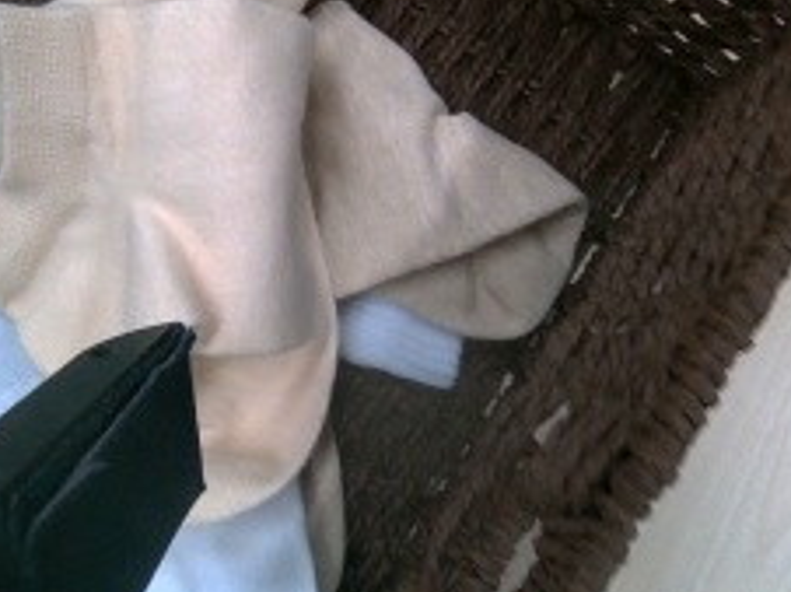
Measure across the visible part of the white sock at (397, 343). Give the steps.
Real size ≈ 1.9 cm
Endpoints: (389, 373), (408, 310)
Apparent size = √((408 - 389)² + (373 - 310)²) = 66 px
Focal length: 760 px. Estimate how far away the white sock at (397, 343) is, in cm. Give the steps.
Distance = focal length · real size / apparent size = 760 · 1.9 / 66 = 21.9 cm
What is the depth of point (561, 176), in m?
0.220
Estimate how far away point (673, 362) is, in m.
0.134
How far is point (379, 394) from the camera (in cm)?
22.5
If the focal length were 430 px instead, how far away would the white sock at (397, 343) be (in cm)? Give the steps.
Distance = focal length · real size / apparent size = 430 · 1.9 / 66 = 12.4 cm
